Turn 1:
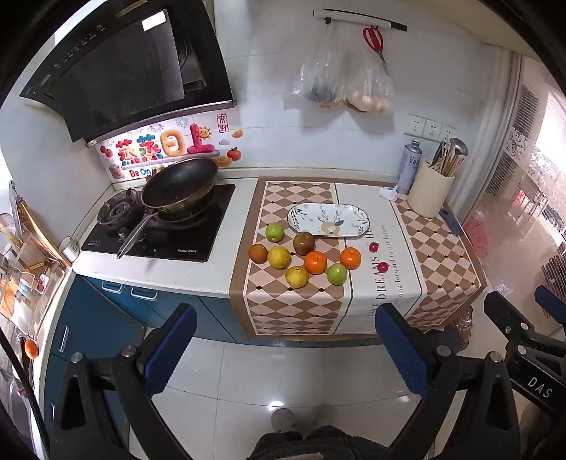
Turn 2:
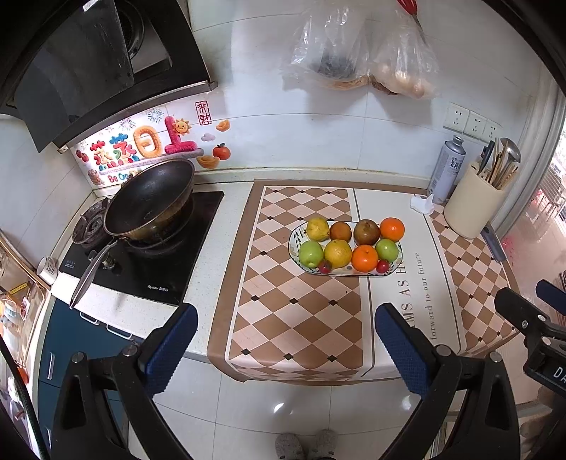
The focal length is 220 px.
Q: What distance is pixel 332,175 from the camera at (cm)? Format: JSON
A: {"answer_cm": 68.2}
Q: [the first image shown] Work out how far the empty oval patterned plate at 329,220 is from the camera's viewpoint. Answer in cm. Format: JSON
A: {"answer_cm": 72.9}
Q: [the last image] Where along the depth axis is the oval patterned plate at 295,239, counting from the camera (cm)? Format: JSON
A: {"answer_cm": 52.6}
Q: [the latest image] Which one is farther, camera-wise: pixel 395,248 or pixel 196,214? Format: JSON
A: {"answer": "pixel 196,214"}
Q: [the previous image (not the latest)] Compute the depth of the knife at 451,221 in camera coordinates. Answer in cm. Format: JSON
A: {"answer_cm": 71.7}
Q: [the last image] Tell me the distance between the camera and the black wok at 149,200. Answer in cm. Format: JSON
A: {"answer_cm": 59.2}
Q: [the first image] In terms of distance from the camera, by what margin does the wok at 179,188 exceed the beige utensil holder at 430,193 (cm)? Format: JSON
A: {"answer_cm": 12.0}
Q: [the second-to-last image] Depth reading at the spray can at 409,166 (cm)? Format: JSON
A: {"answer_cm": 74.7}
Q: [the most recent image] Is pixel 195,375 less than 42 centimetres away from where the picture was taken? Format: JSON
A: {"answer": false}
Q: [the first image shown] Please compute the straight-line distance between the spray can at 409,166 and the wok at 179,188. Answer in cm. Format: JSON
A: {"answer_cm": 94.8}
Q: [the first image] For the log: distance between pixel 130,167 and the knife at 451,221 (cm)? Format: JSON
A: {"answer_cm": 159.1}
